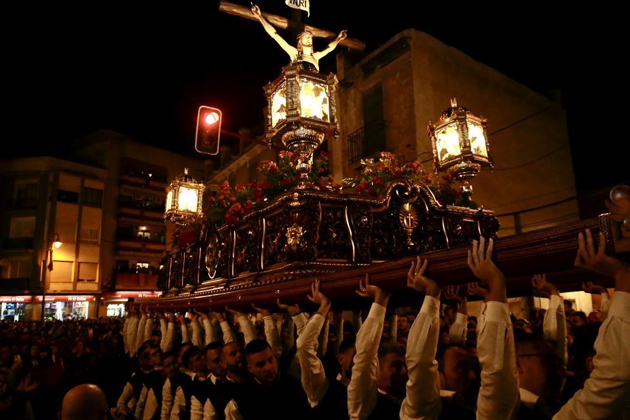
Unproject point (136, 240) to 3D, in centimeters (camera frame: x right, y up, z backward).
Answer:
(-1418, -242, -3706)

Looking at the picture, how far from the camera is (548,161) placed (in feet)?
46.8

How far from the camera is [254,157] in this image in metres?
21.4

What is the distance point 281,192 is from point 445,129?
7.19ft

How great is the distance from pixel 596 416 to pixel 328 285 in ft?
5.92

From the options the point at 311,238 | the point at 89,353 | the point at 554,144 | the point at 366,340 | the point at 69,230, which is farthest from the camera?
the point at 69,230

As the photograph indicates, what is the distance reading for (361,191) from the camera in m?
5.64

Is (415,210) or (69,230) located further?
(69,230)

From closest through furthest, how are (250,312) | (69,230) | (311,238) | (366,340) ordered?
(366,340) → (311,238) → (250,312) → (69,230)

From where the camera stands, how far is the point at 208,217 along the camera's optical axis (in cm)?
690

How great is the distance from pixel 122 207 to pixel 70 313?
28.1 feet

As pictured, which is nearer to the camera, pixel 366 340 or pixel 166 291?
pixel 366 340

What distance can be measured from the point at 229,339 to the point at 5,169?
35.5 metres

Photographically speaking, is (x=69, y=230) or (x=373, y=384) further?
(x=69, y=230)

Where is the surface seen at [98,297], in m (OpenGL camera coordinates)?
(-15.88, -6.41, -34.30)

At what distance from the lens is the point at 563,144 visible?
48.5 ft

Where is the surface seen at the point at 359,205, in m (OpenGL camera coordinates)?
(0.47, 0.05, -4.89)

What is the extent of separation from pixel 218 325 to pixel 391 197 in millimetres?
3633

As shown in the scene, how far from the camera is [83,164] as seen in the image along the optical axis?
35108 mm

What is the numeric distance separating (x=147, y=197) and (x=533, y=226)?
32.2m

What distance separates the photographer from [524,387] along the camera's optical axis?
2.30 meters

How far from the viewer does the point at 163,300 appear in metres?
7.30

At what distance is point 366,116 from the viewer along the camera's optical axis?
44.5 feet
